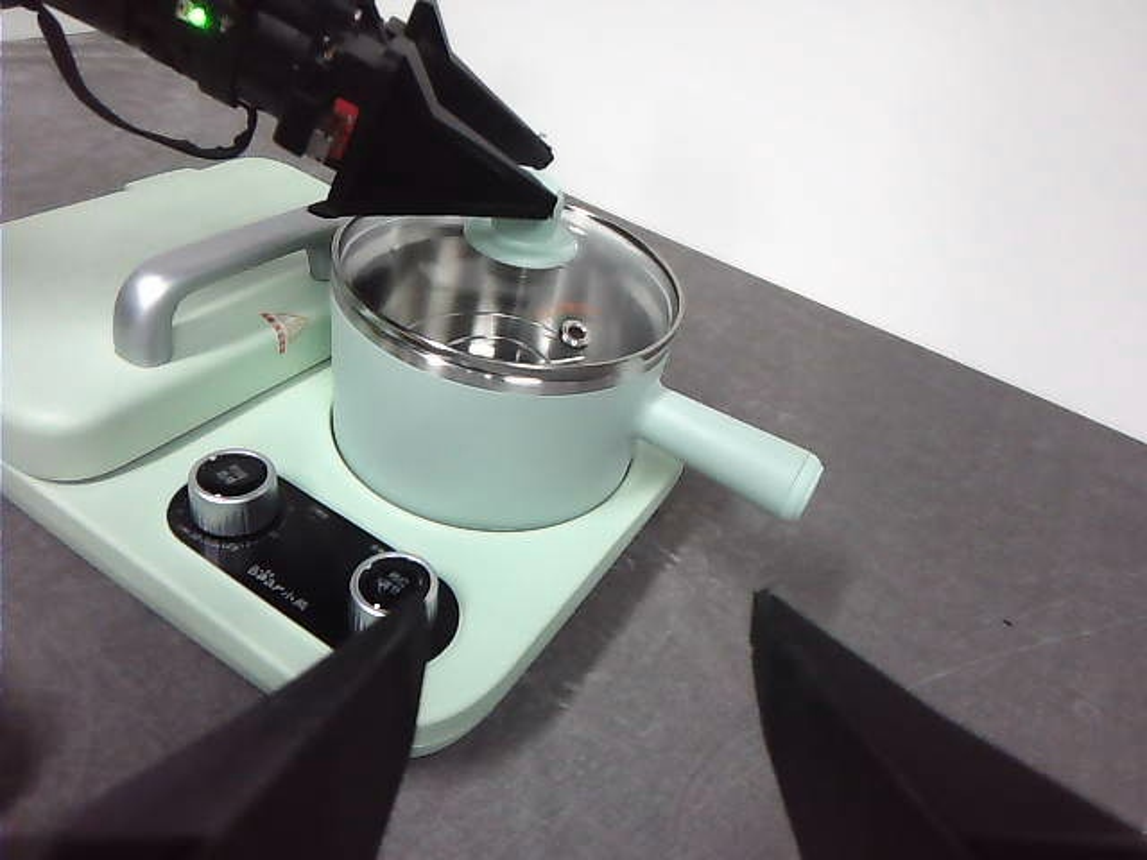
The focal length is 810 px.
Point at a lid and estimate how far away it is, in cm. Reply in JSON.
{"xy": [619, 332], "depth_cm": 39.3}
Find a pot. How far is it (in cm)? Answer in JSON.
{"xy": [499, 389], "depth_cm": 32.0}
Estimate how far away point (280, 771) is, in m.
0.08
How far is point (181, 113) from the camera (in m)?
0.79
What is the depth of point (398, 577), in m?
0.32
